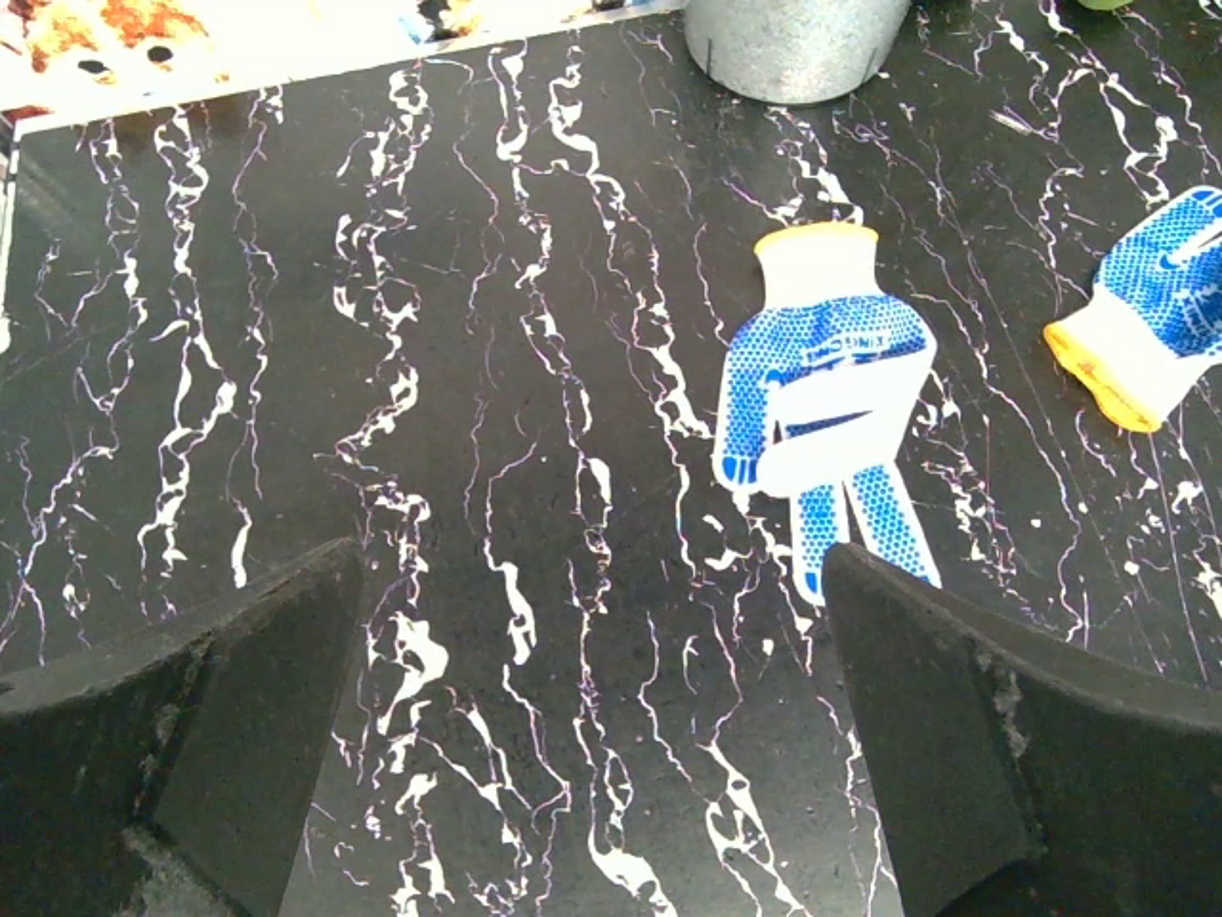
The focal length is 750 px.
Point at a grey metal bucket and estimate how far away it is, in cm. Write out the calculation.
Location: (793, 39)
Edges: (690, 52), (888, 52)
Apparent span = 888 - 690 = 198 px
Real span ≈ 12.8 cm
Distance = focal length * real span / apparent span = 750 * 12.8 / 198 = 48.5 cm
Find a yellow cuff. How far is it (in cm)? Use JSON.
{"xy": [818, 232], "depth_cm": 44.0}
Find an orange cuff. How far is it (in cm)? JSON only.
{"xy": [1108, 381], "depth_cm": 39.5}
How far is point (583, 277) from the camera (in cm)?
45.2
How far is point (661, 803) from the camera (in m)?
0.346
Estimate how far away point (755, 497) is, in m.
0.397
